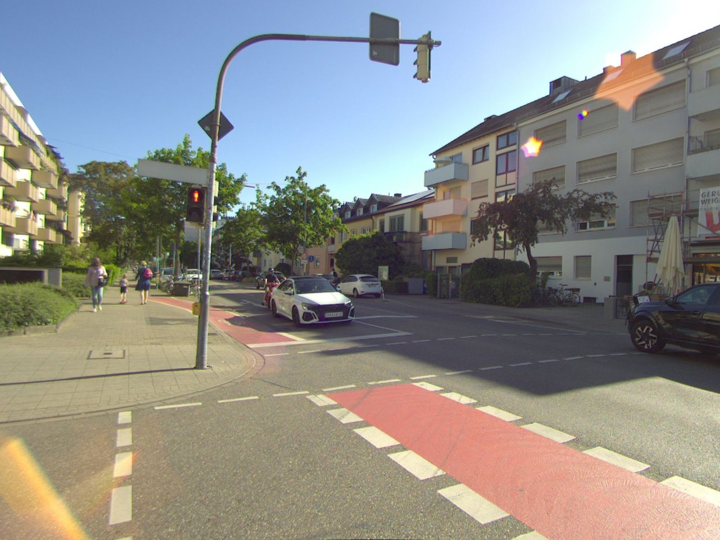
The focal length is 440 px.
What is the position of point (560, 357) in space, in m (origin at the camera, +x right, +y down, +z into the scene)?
(3.68, 1.54, 7.97)

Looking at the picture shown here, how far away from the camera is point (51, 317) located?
10.7m

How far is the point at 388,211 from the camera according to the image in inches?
1819

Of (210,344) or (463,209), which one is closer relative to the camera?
(210,344)

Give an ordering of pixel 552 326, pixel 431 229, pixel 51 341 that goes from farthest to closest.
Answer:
pixel 431 229, pixel 552 326, pixel 51 341

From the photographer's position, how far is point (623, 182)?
24.3m

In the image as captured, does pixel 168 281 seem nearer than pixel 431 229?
Yes

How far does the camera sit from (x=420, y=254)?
42489 millimetres

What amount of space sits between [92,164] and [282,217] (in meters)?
33.4

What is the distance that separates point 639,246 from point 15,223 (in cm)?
4361

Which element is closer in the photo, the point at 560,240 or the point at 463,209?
the point at 560,240

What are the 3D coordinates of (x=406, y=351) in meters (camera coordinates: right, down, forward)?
(0.92, 1.55, 8.76)

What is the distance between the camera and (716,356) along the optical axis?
8.62 meters

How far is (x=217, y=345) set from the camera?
946 cm

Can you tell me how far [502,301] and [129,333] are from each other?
58.7 ft

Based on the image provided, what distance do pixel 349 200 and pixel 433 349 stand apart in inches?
2012

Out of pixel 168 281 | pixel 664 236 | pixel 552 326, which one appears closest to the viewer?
pixel 552 326

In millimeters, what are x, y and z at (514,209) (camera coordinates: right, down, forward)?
(7424, -2822, 21087)

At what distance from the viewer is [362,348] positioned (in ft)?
29.4

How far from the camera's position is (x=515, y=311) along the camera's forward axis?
18.6 meters

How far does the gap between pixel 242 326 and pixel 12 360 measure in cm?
611

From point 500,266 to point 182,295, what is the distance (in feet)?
57.1

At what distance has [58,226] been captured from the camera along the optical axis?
194 feet
